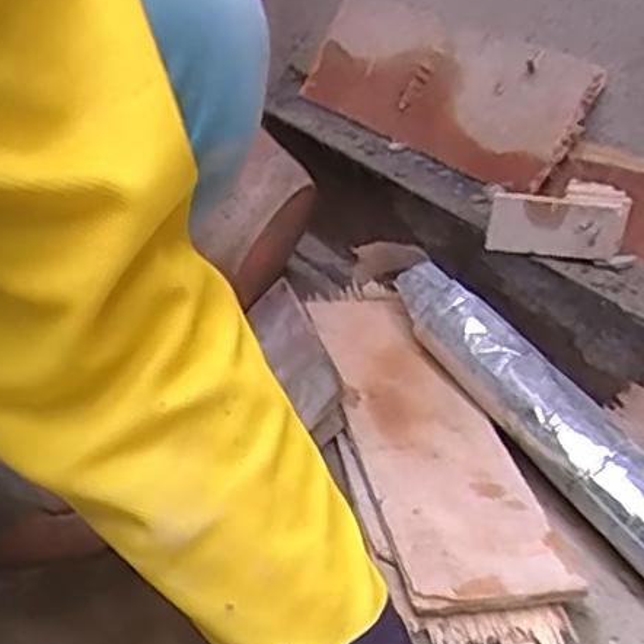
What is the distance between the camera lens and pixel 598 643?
55.9 centimetres

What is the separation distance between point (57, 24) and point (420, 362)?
55.3 cm

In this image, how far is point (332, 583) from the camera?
0.28 m

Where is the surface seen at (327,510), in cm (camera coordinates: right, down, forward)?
(0.2, 6.9, 29.5)

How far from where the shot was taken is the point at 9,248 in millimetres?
237

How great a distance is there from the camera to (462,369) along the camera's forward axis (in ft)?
2.31

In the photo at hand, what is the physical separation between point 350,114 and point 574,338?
0.35 meters

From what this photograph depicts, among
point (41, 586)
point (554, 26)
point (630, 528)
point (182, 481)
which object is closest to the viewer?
point (182, 481)

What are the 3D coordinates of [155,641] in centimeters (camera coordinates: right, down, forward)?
(-10.7, 20.5, 50.0)

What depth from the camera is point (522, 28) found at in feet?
2.64

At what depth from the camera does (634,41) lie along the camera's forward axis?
2.371 feet

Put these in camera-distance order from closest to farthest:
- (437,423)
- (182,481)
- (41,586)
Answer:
(182,481)
(41,586)
(437,423)

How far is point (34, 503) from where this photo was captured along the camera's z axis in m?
0.54

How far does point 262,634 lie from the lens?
11.06 inches

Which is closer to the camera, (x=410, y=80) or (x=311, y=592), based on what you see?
(x=311, y=592)

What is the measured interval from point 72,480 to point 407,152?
0.65 metres

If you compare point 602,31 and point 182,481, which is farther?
point 602,31

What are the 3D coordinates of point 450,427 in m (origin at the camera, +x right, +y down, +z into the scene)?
(0.105, 0.088, 0.680)

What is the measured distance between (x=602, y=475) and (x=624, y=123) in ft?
1.08

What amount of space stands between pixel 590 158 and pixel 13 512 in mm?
563

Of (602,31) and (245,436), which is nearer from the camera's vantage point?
(245,436)

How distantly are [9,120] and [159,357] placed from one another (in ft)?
0.28

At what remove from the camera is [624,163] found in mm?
745
